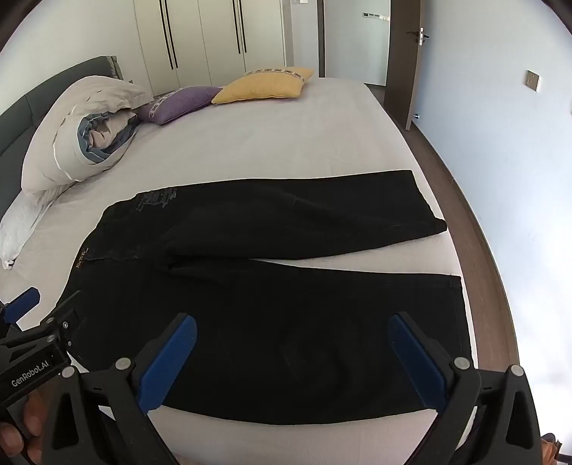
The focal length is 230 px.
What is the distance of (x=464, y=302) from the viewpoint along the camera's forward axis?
227mm

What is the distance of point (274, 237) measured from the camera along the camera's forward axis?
1.028ft

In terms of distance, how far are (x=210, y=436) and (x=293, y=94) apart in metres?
0.971

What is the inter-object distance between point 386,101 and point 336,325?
2442 mm

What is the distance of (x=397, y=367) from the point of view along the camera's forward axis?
19.6 centimetres

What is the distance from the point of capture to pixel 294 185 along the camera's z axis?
0.399 m

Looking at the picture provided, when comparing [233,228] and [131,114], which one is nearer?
[233,228]

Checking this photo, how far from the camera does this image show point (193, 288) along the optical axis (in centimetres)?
29.3

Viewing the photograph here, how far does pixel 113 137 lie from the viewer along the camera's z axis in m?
0.643

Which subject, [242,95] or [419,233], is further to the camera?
[242,95]

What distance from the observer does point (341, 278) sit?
0.278 metres

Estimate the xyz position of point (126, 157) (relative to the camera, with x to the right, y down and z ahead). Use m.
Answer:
(-0.619, -0.299, 0.718)

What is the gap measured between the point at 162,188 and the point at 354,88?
2.818 ft

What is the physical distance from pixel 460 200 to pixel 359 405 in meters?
1.404

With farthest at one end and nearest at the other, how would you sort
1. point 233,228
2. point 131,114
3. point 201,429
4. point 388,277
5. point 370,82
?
point 370,82 > point 131,114 > point 233,228 > point 388,277 > point 201,429

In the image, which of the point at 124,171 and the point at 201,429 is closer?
the point at 201,429

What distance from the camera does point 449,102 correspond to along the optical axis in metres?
1.123

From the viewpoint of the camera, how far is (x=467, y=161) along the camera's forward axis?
3.467 ft

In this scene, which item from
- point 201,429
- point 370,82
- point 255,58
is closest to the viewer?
point 201,429

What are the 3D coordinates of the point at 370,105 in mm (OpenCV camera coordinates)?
(284, -437, 673)

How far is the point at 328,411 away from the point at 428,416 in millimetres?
111

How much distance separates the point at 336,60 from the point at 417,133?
4.609 ft

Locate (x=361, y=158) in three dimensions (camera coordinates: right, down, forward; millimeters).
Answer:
(157, -157, 453)
